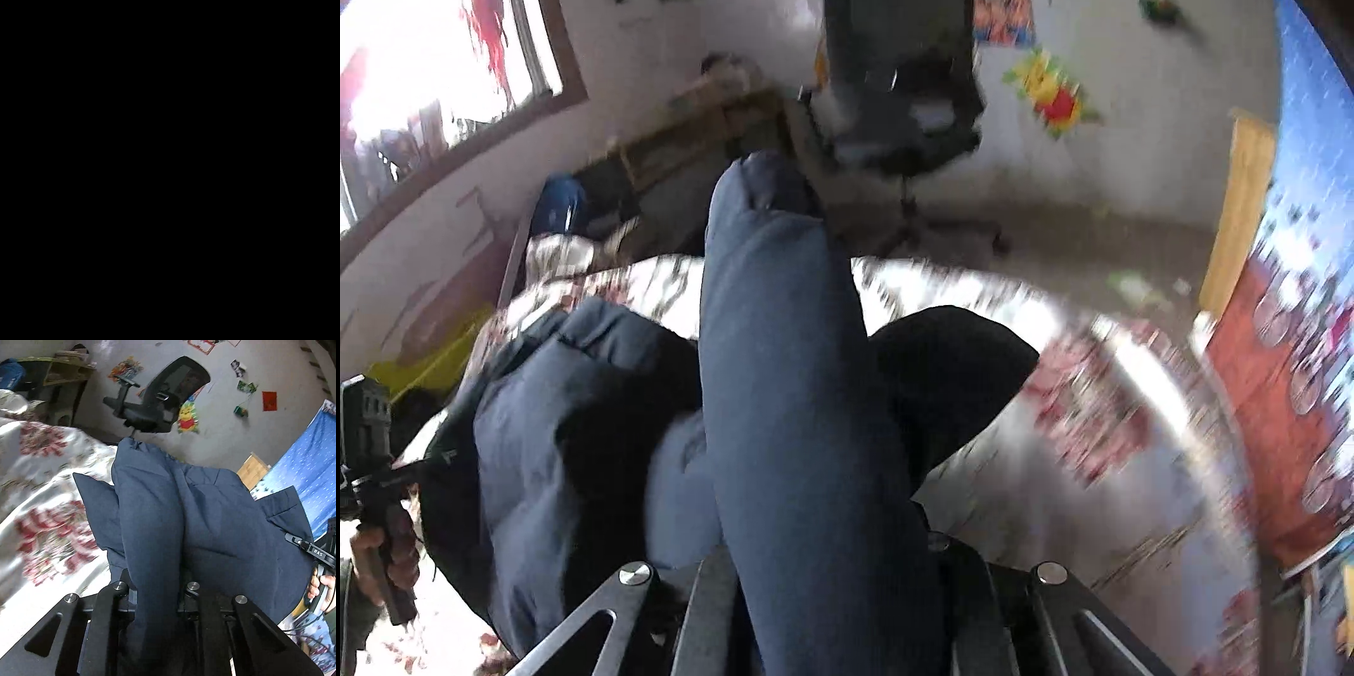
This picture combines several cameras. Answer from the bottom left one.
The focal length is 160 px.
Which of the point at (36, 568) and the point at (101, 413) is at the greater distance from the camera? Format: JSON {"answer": "point at (101, 413)"}
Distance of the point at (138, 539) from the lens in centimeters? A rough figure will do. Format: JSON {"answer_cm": 8}
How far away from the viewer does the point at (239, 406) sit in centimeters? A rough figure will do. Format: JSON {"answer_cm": 163}
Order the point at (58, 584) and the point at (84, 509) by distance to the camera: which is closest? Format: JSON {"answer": "point at (58, 584)"}
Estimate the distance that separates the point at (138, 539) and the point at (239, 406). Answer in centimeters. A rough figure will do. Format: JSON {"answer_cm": 229}
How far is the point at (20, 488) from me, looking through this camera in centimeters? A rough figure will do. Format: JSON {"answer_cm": 19}
